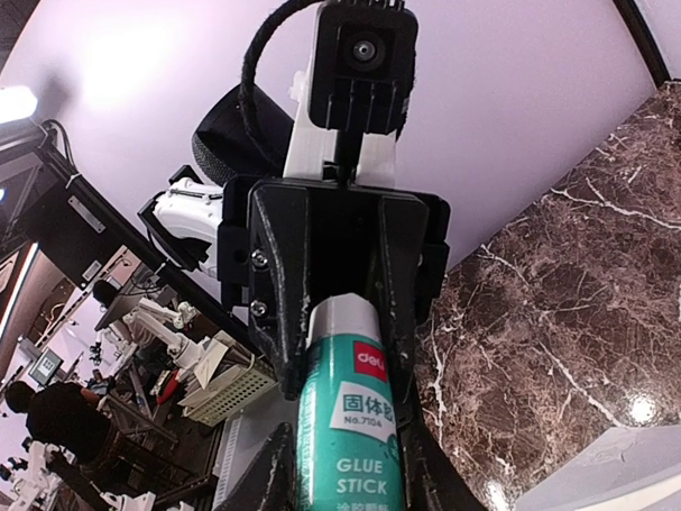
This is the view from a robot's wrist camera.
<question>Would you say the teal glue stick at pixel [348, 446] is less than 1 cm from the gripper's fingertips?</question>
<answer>no</answer>
